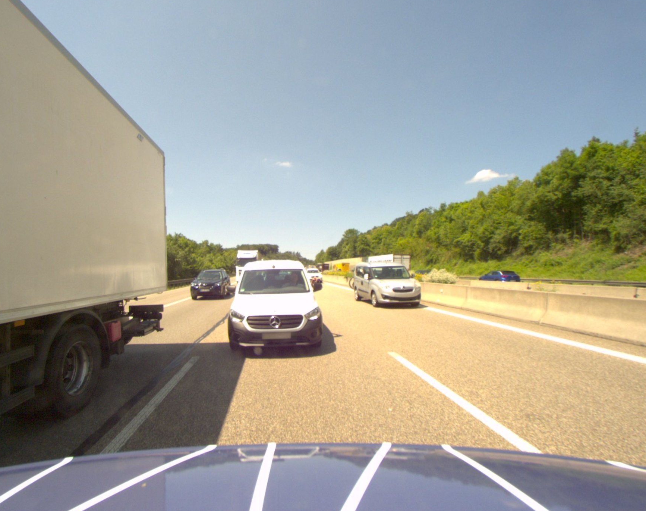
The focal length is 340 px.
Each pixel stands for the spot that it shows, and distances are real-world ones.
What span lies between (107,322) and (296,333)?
3.43 meters

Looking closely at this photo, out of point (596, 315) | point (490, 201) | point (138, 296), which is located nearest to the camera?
point (138, 296)

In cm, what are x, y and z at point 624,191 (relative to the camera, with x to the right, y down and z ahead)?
(3020, -633, 4062)

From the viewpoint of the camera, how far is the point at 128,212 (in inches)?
185

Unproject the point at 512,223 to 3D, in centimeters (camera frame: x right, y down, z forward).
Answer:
(2630, -435, 5385)

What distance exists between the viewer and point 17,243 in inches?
100

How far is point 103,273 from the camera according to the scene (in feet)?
12.9

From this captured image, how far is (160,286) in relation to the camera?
6.06 meters

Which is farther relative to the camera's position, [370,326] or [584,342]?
[370,326]

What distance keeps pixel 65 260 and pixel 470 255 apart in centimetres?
6861

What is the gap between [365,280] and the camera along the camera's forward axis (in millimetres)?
14904

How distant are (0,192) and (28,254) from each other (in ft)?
1.85

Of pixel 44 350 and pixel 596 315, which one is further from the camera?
pixel 596 315

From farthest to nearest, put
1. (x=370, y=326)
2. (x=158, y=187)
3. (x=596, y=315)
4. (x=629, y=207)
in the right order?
(x=629, y=207), (x=370, y=326), (x=596, y=315), (x=158, y=187)

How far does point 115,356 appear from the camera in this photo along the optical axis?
185 inches

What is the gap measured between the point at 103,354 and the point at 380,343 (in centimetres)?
559

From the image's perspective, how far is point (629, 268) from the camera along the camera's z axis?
36282 mm

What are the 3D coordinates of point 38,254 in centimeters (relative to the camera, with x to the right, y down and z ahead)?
(-265, -2, 278)

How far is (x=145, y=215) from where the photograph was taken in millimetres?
5351

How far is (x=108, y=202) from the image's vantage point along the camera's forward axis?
4.16 metres

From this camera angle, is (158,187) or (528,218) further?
(528,218)

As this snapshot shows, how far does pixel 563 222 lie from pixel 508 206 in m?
10.8

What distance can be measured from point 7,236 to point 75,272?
0.97 m
